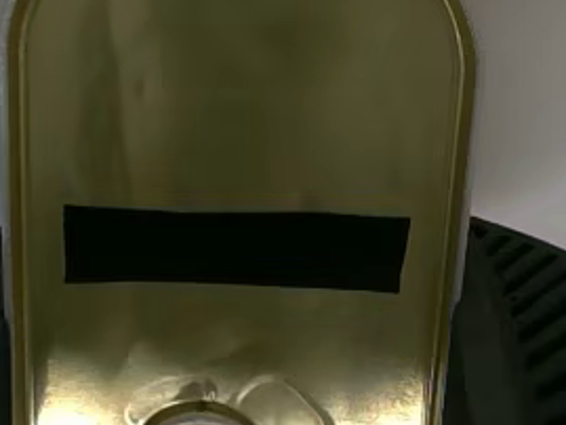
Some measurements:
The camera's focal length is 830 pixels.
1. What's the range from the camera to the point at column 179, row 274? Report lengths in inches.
Looks like 4.2 in.
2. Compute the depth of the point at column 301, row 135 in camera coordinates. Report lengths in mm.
Around 103 mm.
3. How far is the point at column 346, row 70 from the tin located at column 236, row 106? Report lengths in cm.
Roughly 1.4 cm in a straight line.
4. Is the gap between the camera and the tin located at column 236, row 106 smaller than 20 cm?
yep
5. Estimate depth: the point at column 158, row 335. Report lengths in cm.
Maybe 10.9 cm.
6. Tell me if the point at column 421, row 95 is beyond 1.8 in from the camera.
yep
